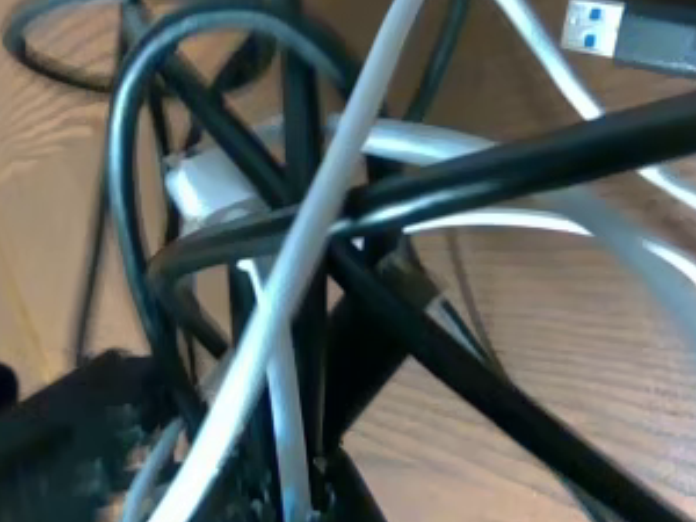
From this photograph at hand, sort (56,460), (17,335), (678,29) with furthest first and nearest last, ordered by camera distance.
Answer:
(17,335) > (678,29) > (56,460)

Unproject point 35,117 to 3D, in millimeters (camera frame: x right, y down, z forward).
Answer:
(-236, -108, 543)

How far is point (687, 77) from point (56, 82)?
41.3 centimetres

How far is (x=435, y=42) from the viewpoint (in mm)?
217

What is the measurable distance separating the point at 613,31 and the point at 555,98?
26 mm

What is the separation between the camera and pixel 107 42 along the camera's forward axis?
390 millimetres

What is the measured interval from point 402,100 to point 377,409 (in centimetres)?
14.0

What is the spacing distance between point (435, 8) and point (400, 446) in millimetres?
180

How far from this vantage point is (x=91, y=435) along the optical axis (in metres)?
0.13

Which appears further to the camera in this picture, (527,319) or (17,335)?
(17,335)

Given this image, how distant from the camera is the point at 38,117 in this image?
53.7 centimetres

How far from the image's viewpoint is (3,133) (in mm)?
634

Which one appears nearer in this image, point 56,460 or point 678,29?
point 56,460

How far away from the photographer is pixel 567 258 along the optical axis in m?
0.21

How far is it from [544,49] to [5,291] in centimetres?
80.4

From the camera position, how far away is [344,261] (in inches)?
3.50

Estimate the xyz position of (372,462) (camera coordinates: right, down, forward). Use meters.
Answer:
(0.010, 0.090, 0.341)

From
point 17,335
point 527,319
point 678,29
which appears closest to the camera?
point 678,29

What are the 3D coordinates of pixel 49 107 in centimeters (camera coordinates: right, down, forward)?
(-20.9, -10.7, 50.4)

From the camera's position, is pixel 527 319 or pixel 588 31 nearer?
pixel 588 31

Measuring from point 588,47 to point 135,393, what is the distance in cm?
12.6

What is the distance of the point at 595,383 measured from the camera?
0.22 meters

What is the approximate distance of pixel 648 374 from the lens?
0.677ft
